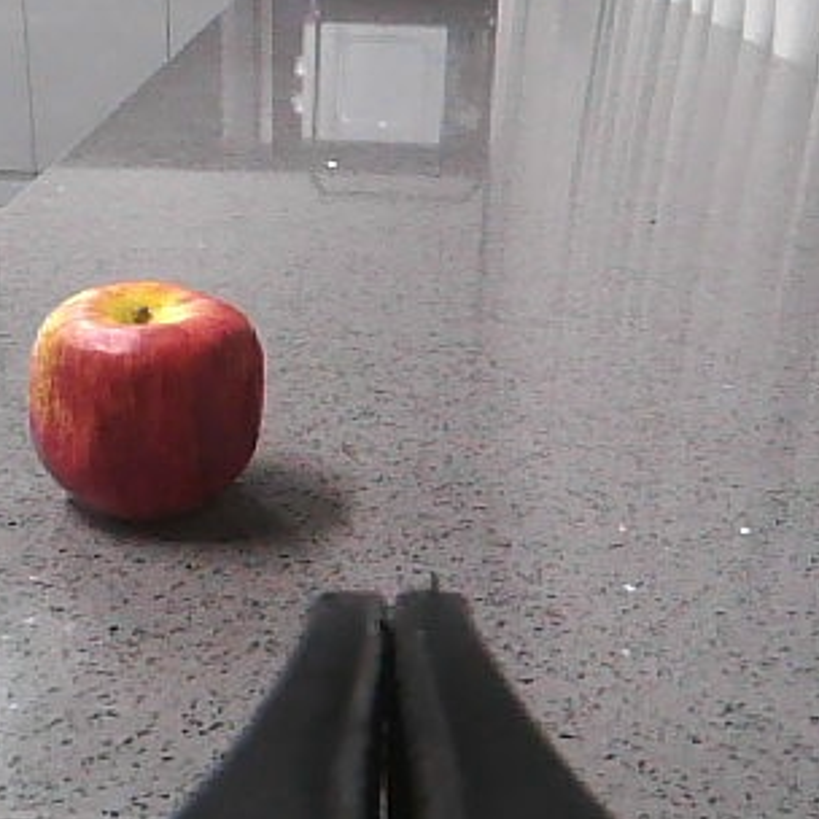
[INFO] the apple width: 6.9 cm.
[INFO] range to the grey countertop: 49.9 cm.
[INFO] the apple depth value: 38.5 cm.
